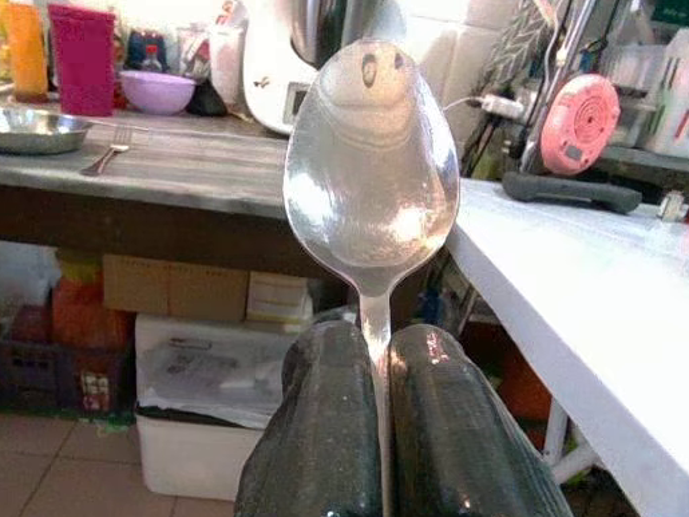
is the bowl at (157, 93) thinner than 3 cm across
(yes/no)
no
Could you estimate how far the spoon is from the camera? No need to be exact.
About 12 cm.
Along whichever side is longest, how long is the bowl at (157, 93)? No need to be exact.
Probably 12 cm.
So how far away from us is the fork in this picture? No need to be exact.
Roughly 77 cm.
